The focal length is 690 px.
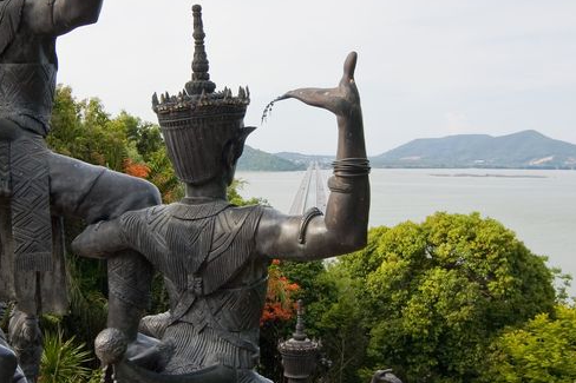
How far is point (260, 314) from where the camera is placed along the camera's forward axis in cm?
346

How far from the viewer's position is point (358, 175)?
2.89 meters

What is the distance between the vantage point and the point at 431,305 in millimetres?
13356

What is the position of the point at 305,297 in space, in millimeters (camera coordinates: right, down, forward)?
(315, 2077, 13683)

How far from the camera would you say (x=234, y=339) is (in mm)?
3401

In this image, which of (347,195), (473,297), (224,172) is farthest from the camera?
(473,297)

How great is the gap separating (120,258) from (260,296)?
816mm

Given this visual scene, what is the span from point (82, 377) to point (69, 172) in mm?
6662

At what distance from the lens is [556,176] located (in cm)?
3533

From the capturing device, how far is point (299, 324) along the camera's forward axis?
5451 millimetres

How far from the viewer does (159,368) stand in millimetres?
3413

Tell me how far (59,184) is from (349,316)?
407 inches

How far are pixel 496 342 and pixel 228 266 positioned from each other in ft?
34.4

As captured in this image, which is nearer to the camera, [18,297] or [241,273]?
[241,273]

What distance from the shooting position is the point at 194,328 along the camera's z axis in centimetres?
346

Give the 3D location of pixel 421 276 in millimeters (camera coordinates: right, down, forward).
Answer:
(2601, 1657, 13808)

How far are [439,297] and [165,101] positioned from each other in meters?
10.8

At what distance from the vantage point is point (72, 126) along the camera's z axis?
1215cm

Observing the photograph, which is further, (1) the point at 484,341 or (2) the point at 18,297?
(1) the point at 484,341

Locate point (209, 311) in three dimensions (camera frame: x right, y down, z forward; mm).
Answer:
(-392, 594, 3421)

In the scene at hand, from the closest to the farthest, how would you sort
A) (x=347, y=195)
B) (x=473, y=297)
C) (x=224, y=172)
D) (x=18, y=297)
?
(x=347, y=195), (x=224, y=172), (x=18, y=297), (x=473, y=297)

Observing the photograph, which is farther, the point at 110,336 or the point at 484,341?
the point at 484,341

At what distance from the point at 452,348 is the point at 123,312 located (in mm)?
10605
